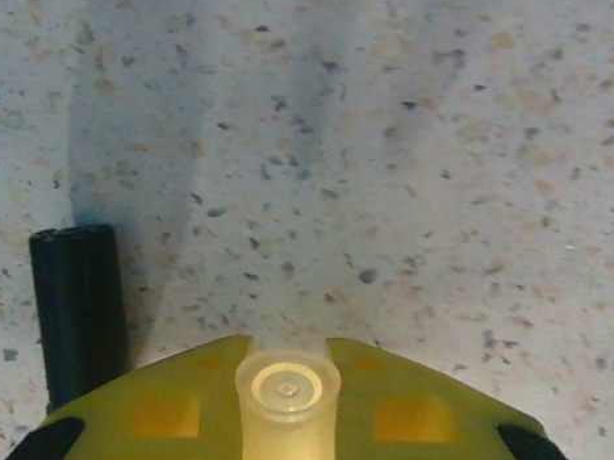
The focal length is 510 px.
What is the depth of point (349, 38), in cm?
9.3
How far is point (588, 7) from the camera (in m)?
0.09
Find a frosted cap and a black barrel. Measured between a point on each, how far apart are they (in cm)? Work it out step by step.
Frosted cap: pixel (288, 387), depth: about 8.6 cm
Black barrel: pixel (72, 259), depth: about 9.0 cm
Offset in the image plane: about 4.4 cm
Depth offset = 9.0 - 8.6 = 0.4 cm
Straight-line distance = sqrt(offset in the image plane^2 + depth offset^2) = sqrt(4.4^2 + 0.4^2) = 4.4 cm
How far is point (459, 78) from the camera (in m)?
0.09
